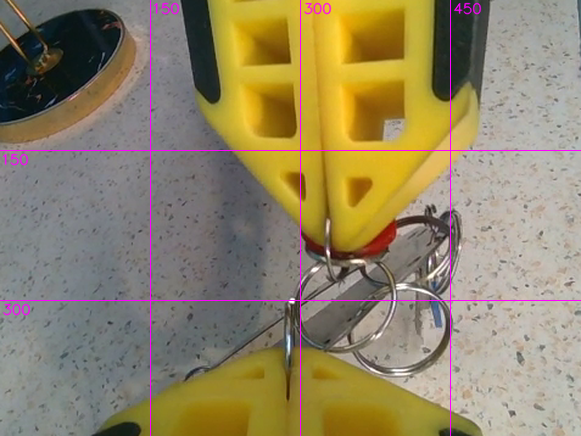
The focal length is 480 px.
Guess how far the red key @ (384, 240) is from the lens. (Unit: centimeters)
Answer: 9.8 cm.
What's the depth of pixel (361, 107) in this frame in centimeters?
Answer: 8.5 cm.
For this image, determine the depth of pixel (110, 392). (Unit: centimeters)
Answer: 23.8 cm.
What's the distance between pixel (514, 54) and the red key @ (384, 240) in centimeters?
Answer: 25.4 cm.
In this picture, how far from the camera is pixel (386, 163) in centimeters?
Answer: 8.1 cm.
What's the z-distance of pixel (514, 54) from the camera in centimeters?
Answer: 29.4 cm.
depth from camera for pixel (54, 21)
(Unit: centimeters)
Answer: 44.5 cm.
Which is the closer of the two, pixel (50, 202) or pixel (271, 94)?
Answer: Pixel (271, 94).
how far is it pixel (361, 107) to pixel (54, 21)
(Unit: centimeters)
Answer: 46.6 cm.
